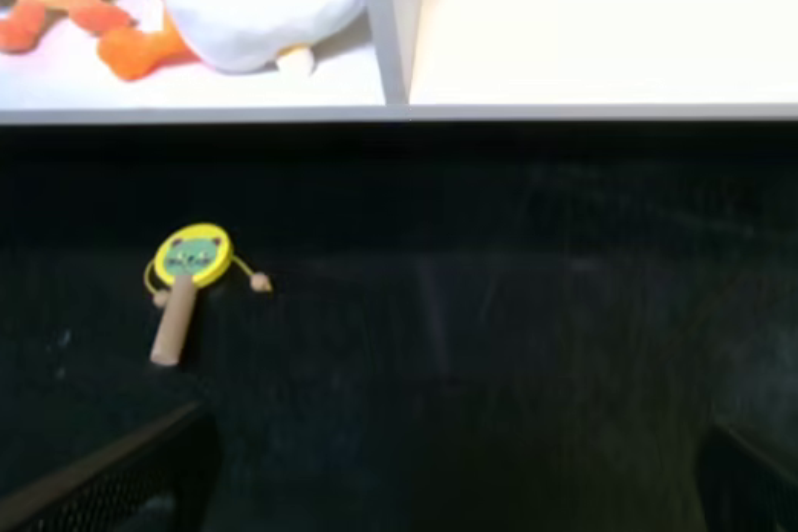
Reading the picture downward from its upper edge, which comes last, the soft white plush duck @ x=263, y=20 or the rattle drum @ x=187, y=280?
the rattle drum
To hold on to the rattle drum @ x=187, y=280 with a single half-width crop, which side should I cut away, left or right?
right
